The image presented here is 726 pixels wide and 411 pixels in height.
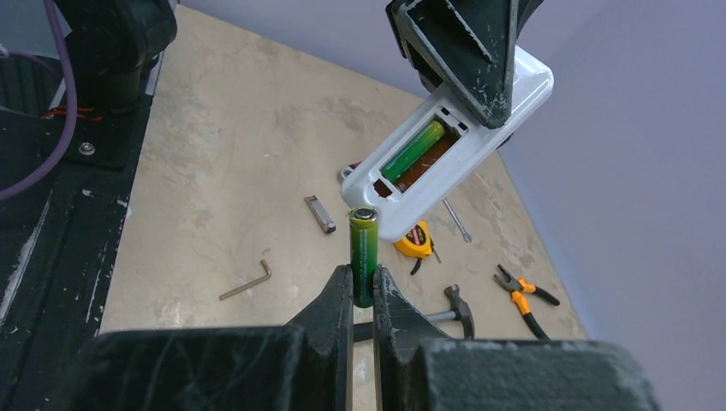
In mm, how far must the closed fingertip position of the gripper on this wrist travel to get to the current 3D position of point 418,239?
389

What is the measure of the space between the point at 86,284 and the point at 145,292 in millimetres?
46

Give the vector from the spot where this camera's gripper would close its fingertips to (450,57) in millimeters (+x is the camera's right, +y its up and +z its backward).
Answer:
(46, 109, -53)

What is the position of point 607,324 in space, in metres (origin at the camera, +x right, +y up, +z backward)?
(0.418, -0.200, -0.648)

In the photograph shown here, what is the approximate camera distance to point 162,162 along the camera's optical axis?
41.6 centimetres

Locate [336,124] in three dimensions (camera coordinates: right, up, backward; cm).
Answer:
(-5.5, 14.3, -62.1)

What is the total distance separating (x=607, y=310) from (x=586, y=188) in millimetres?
228

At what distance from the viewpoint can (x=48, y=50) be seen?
42.5 centimetres

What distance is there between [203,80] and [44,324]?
36.1 cm

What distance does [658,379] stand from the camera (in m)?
0.574

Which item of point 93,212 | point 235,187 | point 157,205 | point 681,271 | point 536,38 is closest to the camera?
point 93,212

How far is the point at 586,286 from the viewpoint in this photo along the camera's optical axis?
68.7 centimetres

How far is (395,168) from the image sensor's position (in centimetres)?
21.0

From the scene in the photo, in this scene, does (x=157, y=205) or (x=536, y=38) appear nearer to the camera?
(x=157, y=205)

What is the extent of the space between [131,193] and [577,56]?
85.0 centimetres

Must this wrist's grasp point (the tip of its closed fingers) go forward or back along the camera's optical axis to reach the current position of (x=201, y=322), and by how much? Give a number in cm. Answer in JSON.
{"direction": "forward", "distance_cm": 19.5}

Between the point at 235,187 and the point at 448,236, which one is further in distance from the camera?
the point at 448,236

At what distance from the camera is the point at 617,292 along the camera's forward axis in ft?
2.102

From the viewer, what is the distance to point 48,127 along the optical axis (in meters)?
0.369

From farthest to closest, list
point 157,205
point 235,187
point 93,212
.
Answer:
point 235,187 → point 157,205 → point 93,212

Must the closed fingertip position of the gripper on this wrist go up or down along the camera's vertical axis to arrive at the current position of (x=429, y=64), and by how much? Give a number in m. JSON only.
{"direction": "up", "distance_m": 0.109}

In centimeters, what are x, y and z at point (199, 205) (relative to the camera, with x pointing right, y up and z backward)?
(-18.9, 0.5, -40.9)

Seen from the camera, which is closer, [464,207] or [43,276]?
[43,276]

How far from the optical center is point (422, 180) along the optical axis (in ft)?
0.669

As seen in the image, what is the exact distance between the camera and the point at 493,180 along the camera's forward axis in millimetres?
790

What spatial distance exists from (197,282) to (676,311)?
67.8cm

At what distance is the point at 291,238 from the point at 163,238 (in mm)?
136
